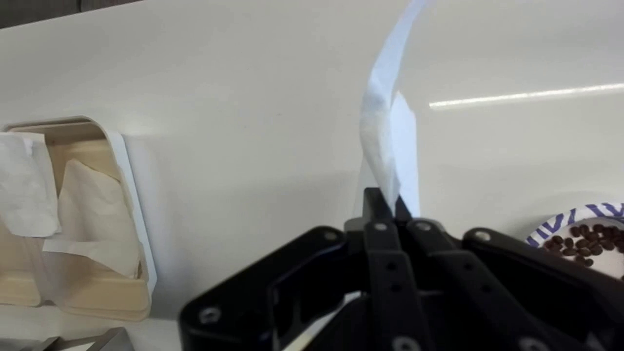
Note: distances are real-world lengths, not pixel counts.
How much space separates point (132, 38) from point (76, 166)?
17.2 centimetres

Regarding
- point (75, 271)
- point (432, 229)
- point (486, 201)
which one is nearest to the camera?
point (432, 229)

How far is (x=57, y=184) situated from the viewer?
0.45 m

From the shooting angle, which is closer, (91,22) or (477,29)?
(477,29)

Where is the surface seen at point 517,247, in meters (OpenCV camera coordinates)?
(0.065, 0.023, 0.114)

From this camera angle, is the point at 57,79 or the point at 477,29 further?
the point at 57,79

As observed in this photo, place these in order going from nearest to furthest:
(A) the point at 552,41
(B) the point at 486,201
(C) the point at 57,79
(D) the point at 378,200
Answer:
(D) the point at 378,200
(A) the point at 552,41
(B) the point at 486,201
(C) the point at 57,79

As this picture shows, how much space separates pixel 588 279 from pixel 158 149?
412mm

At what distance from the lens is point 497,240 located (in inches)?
4.61

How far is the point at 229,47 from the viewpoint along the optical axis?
366 mm

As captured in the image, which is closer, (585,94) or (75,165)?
(585,94)

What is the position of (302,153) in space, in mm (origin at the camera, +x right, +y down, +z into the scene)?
(-13, -25, 382)

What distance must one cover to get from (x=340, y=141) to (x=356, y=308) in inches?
11.36

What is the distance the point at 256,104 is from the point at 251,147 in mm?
48

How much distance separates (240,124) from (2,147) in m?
0.27

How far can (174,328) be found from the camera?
0.08 m

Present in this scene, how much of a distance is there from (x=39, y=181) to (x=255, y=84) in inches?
11.00

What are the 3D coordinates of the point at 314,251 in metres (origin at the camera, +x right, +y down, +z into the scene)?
(0.000, 0.023, 0.111)

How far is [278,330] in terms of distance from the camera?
9.5cm

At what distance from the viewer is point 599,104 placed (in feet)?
1.03

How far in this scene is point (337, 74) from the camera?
35.2 cm

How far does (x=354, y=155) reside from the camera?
0.37 metres

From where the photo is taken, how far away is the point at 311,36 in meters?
0.35
